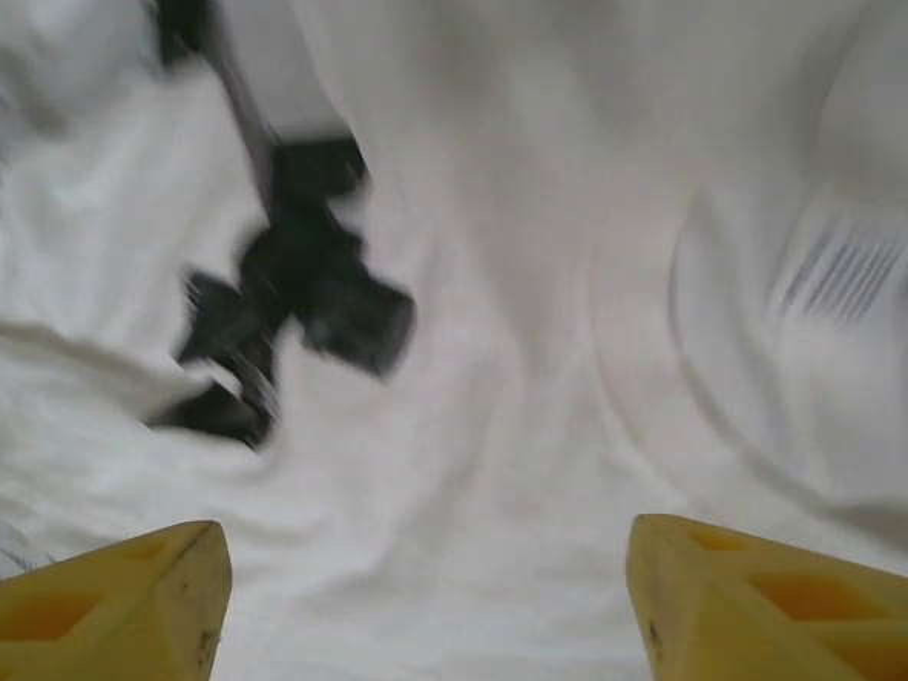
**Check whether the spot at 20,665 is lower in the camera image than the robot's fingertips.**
Yes.

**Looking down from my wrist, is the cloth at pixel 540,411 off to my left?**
No.

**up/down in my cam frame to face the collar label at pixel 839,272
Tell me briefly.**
In the picture, up.

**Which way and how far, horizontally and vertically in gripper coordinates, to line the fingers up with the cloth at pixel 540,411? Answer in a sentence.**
Shift 4.0 cm to the right and 4.2 cm down.

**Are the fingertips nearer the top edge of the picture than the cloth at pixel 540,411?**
No.

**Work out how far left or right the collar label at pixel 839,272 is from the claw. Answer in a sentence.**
That's 11.2 cm to the right.

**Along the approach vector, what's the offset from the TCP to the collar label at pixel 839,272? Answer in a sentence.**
It's 7.9 cm.

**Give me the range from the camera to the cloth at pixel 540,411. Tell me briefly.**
Close to 20.2 cm.

